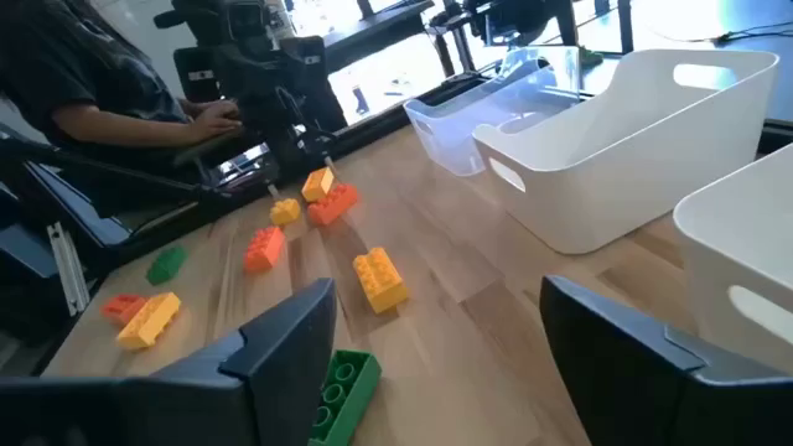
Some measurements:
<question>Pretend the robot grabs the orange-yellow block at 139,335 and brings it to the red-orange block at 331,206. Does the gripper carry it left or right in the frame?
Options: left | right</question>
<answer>right</answer>
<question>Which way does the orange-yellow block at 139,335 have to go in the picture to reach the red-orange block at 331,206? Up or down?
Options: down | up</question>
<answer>up</answer>
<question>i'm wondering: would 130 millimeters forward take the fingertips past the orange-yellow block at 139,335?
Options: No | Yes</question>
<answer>No</answer>
